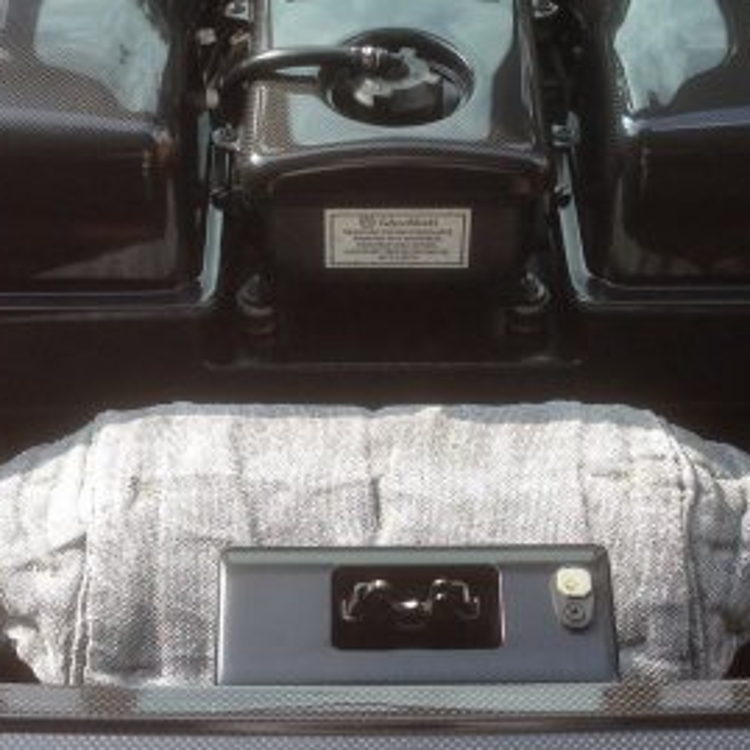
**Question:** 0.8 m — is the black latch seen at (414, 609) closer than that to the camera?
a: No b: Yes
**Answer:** a: No

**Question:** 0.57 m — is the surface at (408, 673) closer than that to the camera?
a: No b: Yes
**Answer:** a: No

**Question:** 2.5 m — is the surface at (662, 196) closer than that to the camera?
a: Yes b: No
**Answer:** a: Yes

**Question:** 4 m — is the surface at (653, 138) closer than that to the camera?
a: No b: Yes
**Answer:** b: Yes

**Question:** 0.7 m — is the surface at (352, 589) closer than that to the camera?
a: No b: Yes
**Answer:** a: No

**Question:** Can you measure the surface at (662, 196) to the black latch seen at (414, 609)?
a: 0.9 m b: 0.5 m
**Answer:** b: 0.5 m

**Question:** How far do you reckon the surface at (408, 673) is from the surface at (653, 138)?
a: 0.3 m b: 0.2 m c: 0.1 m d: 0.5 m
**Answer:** d: 0.5 m

